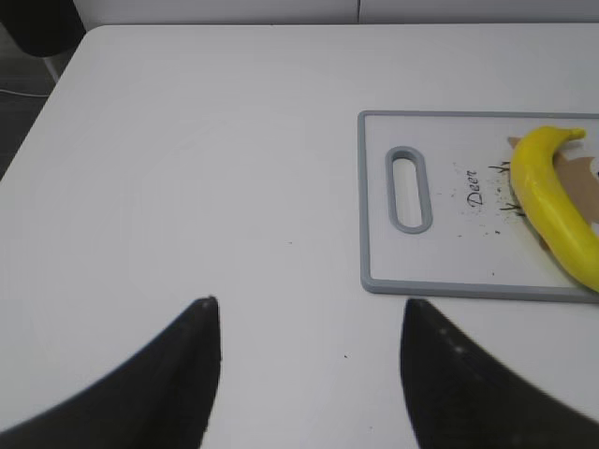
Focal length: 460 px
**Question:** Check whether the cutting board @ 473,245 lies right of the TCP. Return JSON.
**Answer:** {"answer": true}

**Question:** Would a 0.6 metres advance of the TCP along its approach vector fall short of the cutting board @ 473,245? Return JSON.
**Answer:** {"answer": false}

